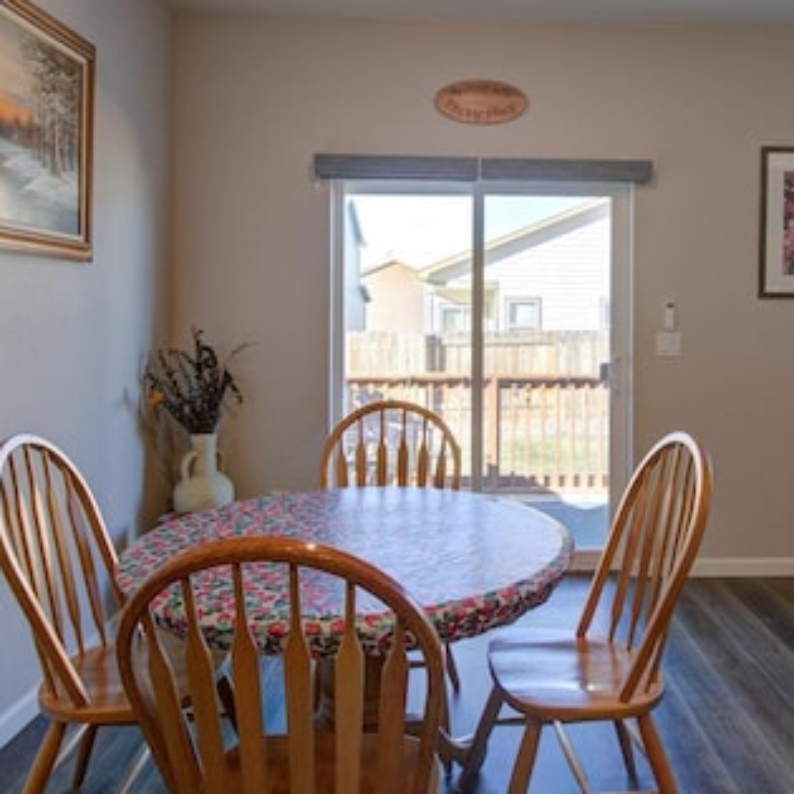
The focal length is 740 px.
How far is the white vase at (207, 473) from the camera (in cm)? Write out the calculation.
Opposite edges: (203, 434), (203, 510)
Actual span ≈ 31.3 cm
Span in pixels = 510 - 434 = 76 px
Depth = focal length · actual span / span in pixels = 740 · 31.3 / 76 = 304.8 cm
